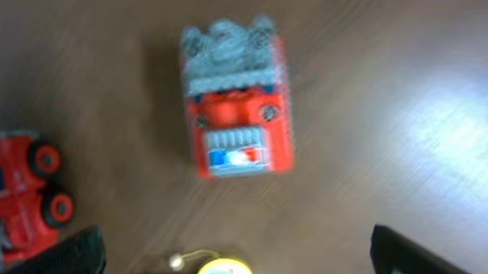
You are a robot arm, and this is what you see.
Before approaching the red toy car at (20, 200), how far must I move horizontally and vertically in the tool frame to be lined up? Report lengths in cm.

left 15.8; down 4.8

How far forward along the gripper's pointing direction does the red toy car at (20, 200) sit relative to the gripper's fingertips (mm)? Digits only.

86

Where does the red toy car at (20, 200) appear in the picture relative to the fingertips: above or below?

above

